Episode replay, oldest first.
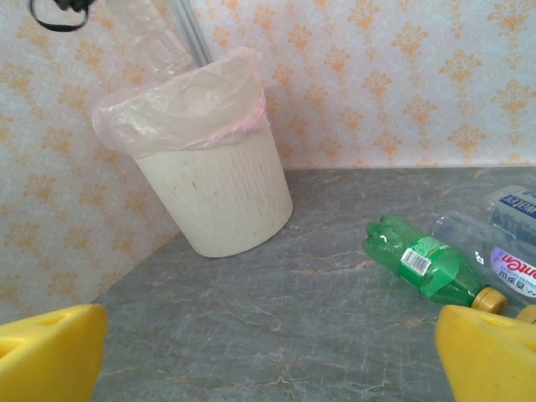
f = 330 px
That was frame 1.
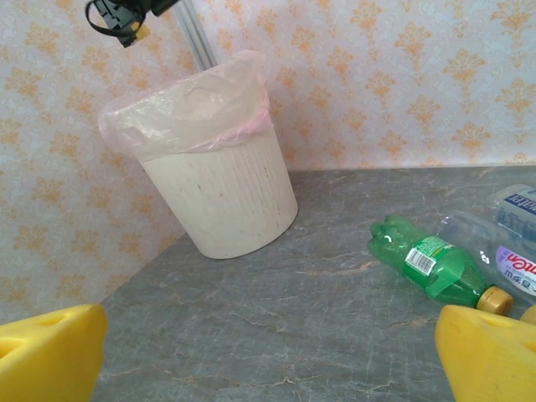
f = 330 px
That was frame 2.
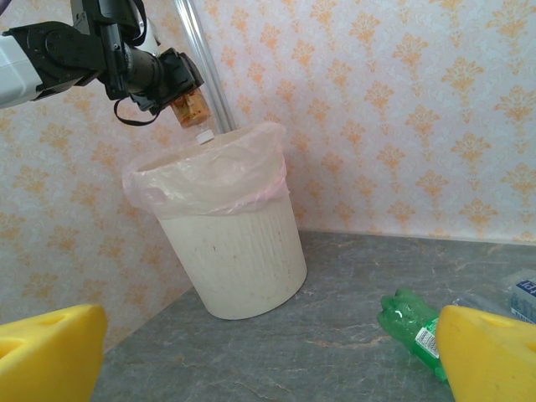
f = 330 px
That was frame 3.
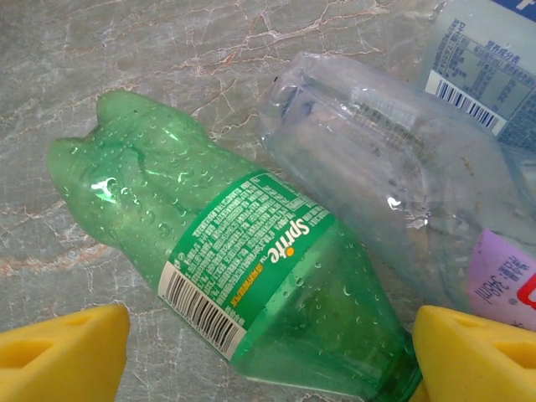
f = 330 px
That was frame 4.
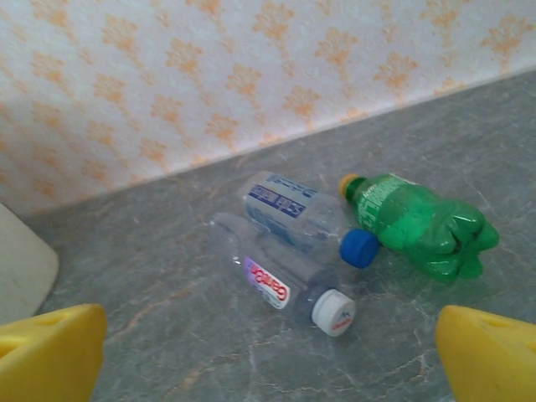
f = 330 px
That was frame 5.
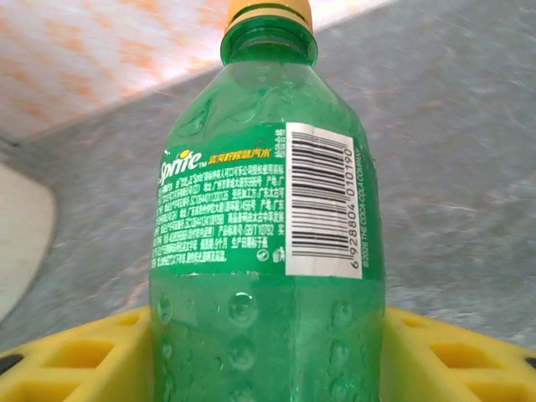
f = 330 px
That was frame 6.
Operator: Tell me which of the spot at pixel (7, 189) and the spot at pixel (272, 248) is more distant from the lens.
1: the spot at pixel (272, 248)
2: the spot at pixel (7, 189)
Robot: 2
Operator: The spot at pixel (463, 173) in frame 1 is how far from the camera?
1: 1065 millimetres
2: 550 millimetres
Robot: 2
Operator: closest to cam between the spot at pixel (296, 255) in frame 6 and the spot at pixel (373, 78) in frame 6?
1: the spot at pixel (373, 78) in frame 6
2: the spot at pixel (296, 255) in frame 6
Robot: 2
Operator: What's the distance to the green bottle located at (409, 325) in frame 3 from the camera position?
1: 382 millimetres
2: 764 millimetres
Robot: 1
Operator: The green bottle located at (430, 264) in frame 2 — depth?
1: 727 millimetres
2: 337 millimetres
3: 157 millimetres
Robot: 2
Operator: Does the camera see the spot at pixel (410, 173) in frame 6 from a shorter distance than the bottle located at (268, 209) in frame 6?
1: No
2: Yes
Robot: 1
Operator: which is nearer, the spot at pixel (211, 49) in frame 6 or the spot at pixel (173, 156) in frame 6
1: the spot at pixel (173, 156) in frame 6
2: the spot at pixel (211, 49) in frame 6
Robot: 1
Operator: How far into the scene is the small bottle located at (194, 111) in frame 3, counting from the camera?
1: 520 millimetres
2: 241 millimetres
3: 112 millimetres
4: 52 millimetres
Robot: 1
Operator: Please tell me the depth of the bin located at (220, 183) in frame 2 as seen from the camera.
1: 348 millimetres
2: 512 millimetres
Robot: 2
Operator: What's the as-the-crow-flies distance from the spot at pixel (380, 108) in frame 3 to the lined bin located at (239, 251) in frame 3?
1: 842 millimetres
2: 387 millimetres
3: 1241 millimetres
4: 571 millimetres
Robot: 2
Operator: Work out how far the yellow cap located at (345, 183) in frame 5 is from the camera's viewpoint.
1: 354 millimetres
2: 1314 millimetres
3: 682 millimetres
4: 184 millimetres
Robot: 1
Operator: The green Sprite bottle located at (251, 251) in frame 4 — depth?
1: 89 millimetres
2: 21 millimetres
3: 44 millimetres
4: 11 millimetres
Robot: 1
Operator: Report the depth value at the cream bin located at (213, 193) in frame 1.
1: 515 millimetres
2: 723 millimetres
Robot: 1
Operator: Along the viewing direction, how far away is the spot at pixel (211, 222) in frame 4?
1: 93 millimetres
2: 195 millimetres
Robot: 1
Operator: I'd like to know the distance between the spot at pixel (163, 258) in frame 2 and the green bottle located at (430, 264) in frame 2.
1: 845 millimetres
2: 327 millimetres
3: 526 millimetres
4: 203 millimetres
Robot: 3
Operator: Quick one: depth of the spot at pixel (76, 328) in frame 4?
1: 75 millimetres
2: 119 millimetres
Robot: 1
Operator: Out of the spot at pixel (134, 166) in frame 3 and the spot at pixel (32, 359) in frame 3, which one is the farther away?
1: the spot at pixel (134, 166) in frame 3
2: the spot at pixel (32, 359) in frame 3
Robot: 1
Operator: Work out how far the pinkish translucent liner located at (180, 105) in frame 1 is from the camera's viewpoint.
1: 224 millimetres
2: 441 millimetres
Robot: 2
